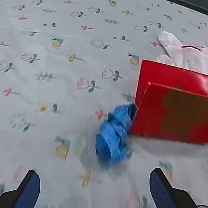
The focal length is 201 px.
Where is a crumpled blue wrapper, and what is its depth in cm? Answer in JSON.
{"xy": [112, 135], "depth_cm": 16.2}
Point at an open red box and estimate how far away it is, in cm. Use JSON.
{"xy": [177, 106], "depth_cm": 15.9}
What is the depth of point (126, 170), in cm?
16.9
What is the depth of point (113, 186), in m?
0.161
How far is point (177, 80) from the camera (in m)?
0.175
